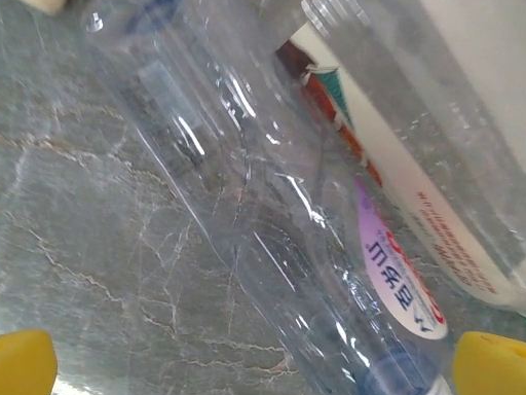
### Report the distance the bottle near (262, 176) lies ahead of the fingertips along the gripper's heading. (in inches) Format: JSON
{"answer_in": 1.8}

